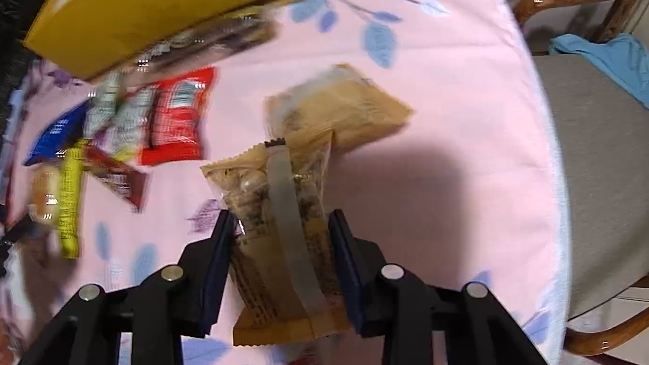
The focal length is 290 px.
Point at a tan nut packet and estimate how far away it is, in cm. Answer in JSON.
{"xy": [361, 113], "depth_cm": 14.8}
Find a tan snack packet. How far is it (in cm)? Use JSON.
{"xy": [272, 186], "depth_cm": 11.0}
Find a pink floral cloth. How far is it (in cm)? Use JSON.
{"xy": [461, 198], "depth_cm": 14.7}
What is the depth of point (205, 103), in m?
0.233
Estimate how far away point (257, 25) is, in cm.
20.9
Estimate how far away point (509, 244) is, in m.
0.126
